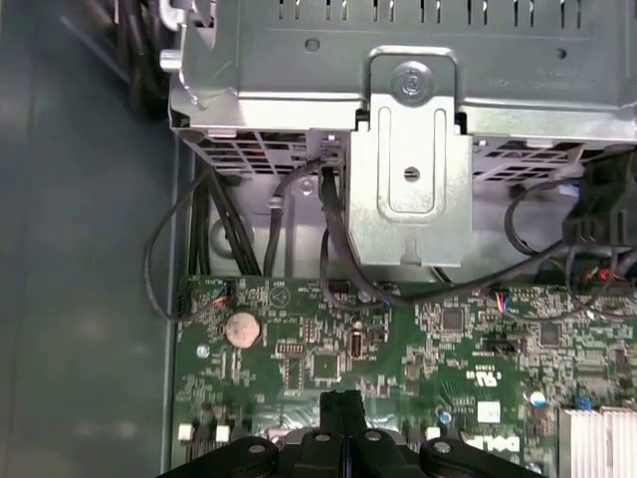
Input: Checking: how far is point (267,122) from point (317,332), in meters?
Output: ~0.127m
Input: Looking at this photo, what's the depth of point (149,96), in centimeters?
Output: ~16.6cm
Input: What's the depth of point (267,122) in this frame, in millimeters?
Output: ~158mm
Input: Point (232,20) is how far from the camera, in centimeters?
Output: ~14.8cm
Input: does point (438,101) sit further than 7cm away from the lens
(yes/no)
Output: yes
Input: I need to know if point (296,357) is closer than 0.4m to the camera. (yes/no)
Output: yes
